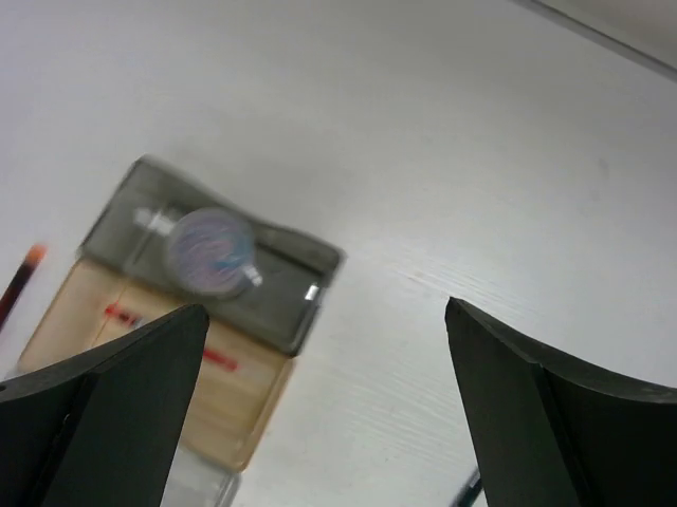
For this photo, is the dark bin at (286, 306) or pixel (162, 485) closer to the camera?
pixel (162, 485)
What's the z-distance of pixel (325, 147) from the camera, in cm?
about 36.7 cm
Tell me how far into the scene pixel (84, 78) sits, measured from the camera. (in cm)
about 35.4 cm
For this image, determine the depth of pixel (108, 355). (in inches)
about 3.7 in
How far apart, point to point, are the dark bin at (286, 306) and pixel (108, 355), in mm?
about 246 mm
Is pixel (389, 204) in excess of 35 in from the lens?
no
